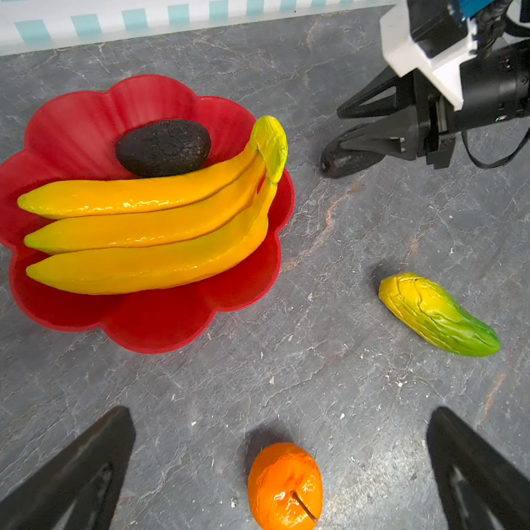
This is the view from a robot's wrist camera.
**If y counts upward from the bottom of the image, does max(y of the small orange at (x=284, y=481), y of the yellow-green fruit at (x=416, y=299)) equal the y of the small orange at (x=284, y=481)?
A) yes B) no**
B

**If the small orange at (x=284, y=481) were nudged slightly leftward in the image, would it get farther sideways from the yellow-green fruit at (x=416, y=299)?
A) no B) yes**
B

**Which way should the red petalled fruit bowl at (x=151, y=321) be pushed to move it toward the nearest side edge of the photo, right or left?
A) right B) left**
B

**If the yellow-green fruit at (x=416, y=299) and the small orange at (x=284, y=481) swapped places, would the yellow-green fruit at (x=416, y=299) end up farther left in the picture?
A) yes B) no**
A

